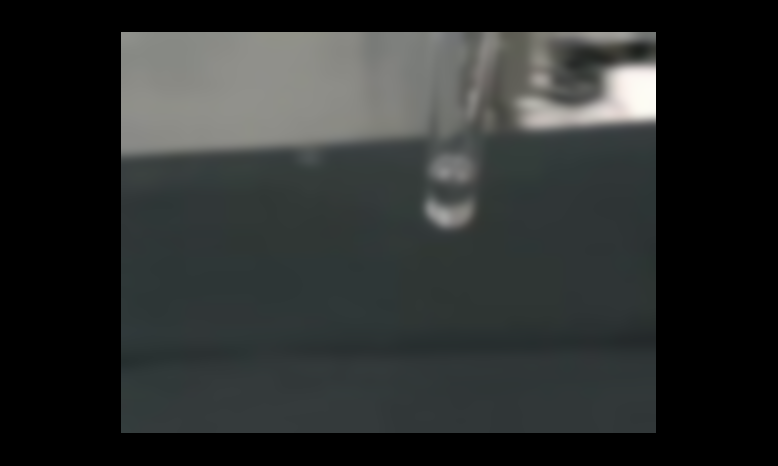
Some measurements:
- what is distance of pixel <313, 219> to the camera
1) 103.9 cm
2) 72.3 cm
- 2
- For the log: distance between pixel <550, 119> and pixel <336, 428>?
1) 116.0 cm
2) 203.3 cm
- 2
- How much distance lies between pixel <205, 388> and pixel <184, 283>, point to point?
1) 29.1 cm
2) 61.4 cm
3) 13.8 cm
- 3
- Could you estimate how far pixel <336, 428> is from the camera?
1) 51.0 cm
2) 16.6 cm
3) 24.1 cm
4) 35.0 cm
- 1
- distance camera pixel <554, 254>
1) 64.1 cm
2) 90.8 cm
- 1
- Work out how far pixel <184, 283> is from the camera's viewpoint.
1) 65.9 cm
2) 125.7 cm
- 1
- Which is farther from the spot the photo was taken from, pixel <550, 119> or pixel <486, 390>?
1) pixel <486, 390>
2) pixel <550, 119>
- 2
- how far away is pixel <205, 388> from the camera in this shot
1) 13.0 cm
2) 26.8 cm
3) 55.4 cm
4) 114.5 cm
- 3
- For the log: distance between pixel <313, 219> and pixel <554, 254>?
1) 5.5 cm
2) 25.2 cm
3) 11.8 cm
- 2
